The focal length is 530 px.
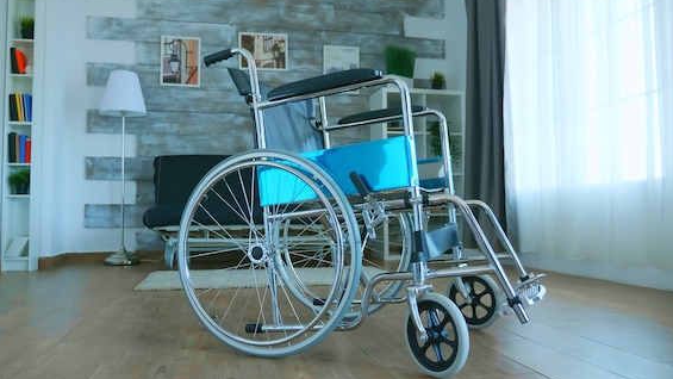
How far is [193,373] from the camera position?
3.47ft

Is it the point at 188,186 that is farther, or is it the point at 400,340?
the point at 188,186

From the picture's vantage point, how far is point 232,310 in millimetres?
1817

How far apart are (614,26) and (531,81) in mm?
706

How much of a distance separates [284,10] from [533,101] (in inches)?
80.6

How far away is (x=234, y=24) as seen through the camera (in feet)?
13.2

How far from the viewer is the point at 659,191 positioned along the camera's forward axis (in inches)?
83.1

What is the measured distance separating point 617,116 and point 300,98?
1708 millimetres

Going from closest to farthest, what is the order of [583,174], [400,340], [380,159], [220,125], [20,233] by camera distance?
[380,159]
[400,340]
[583,174]
[20,233]
[220,125]

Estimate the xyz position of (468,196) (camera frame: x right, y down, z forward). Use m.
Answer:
(0.87, 0.04, 3.52)

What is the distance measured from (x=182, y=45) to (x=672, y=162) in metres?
3.22

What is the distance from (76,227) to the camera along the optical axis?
12.3ft

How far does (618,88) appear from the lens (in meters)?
2.32

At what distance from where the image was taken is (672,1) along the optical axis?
202cm

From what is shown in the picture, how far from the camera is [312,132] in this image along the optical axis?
5.61 ft

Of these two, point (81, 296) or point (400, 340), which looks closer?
point (400, 340)

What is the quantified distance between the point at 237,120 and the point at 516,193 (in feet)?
6.73

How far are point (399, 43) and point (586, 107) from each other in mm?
1979

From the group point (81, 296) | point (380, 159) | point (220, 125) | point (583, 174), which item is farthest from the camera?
point (220, 125)

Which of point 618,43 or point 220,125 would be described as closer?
point 618,43

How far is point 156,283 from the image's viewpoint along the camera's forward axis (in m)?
2.50

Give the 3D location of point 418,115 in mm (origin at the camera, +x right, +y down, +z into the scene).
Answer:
(244, -221, 1587)

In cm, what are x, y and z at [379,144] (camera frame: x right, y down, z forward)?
(9, -10, 114)
